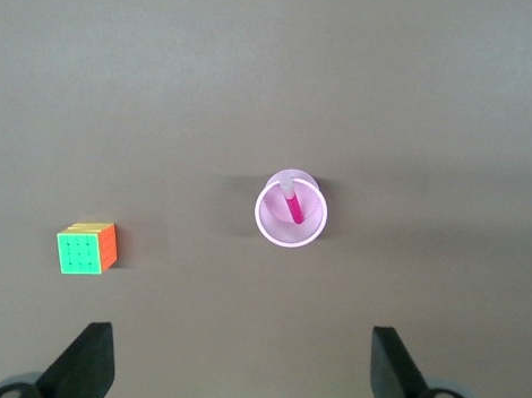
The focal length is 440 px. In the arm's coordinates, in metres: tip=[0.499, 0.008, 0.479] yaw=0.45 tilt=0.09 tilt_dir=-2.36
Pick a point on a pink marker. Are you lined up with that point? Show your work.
Pink marker: at (293, 209)
Spot straight below the gripper: (289, 197)
Offset right in the picture: about 0.005 m
Offset up in the picture: about -0.020 m
Picture right, in the arm's axes = (cos(yaw), sin(yaw)) = (cos(0.45), sin(0.45)) = (0.900, 0.435)
Picture up, in the arm's axes = (-sin(yaw), cos(yaw)) = (-0.435, 0.900)
Move = offset right * picture right + offset up * picture up = 0.005 * (0.900, 0.435) + (-0.020) * (-0.435, 0.900) = (0.013, -0.016) m
New position = tip + move = (0.499, 0.008) + (0.013, -0.016) = (0.512, -0.008) m
Distance to move = sqrt(0.013^2 + (-0.016)^2) = 0.021 m
Lined up (within 0.02 m)? 0.021 >= 0.02, so no
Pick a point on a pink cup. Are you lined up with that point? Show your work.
Pink cup: at (290, 240)
Spot straight below the gripper: (289, 197)
Offset right in the picture: about 0.001 m
Offset up in the picture: about -0.054 m
Picture right, in the arm's axes = (cos(yaw), sin(yaw)) = (cos(0.45), sin(0.45)) = (0.900, 0.435)
Picture up, in the arm's axes = (-sin(yaw), cos(yaw)) = (-0.435, 0.900)
Move = offset right * picture right + offset up * picture up = 0.001 * (0.900, 0.435) + (-0.054) * (-0.435, 0.900) = (0.024, -0.048) m
New position = tip + move = (0.499, 0.008) + (0.024, -0.048) = (0.523, -0.040) m
Distance to move = sqrt(0.024^2 + (-0.048)^2) = 0.054 m
Lined up (within 0.02 m)? 0.054 >= 0.02, so no
